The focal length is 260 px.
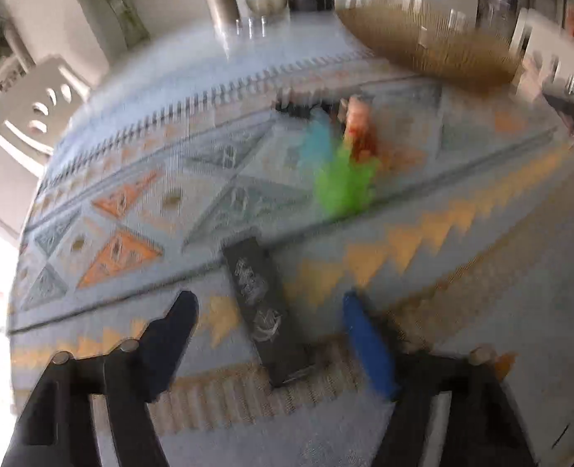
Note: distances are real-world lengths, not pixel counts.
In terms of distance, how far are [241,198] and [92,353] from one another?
0.488 feet

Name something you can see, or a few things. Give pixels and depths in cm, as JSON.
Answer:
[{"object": "green toy", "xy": [342, 186], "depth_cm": 14.5}]

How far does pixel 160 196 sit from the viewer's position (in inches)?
7.01

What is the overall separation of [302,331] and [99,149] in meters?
0.300

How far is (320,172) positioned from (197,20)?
912 millimetres

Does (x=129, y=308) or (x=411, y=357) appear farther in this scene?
(x=129, y=308)

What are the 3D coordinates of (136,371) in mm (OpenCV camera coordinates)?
(-45, 43, 59)

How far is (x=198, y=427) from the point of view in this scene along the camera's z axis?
0.096m

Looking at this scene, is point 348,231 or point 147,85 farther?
point 147,85

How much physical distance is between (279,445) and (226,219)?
0.135m

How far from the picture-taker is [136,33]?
55.0 cm

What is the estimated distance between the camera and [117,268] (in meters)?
0.149

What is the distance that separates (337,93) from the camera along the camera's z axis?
0.742ft

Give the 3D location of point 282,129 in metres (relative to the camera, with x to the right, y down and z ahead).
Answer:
(-0.003, -0.086, 0.202)

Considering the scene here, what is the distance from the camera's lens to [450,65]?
15.5 centimetres

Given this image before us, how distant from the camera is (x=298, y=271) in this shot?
0.450 feet

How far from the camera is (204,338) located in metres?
0.122

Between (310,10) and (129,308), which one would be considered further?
(310,10)
